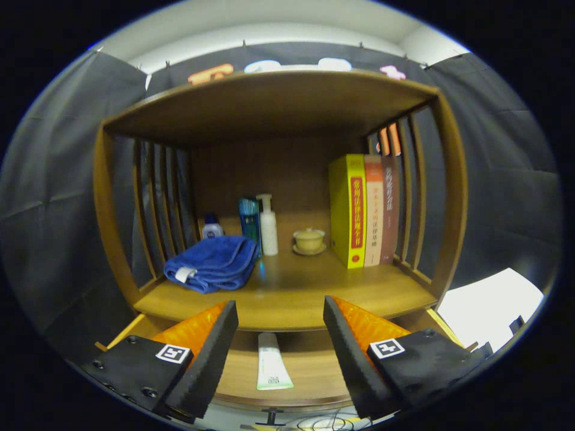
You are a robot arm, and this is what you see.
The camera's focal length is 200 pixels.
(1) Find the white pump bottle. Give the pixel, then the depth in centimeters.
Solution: (267, 224), 51.0 cm
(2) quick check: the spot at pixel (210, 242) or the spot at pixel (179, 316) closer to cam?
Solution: the spot at pixel (179, 316)
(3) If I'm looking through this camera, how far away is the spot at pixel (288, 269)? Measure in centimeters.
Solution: approximately 42.5 cm
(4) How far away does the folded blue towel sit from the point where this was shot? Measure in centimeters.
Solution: approximately 34.3 cm
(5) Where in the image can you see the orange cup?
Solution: not found
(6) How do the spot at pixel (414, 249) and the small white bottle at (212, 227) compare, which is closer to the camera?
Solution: the spot at pixel (414, 249)
